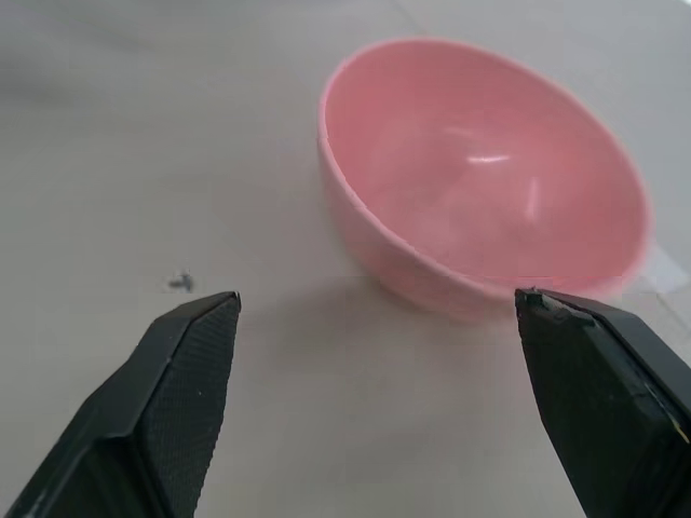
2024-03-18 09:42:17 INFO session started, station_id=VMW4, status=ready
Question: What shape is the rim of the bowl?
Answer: Round

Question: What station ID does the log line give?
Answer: VMW4

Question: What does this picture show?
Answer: A pink bowl sits on a pale grey surface, with the two dark jaws of a gripper reaching in from the bottom corners.

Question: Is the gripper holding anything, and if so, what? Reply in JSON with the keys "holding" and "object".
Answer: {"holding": false, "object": null}

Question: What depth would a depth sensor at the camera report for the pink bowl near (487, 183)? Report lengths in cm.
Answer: The distance from the camera to the pink bowl near (487, 183) is 23.0cm.

